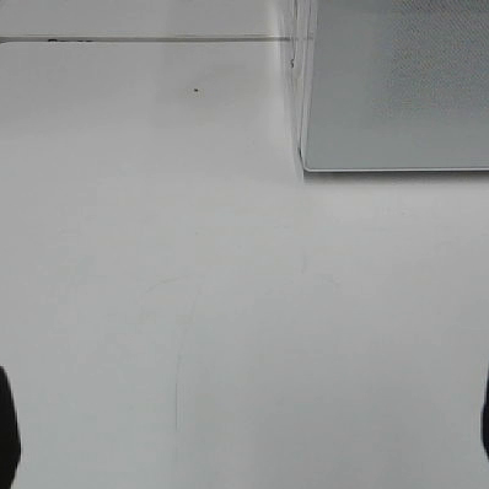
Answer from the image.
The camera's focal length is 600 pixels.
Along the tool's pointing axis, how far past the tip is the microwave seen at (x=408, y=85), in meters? 0.376 meters
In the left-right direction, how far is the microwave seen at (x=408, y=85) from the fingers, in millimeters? Right 124 millimeters
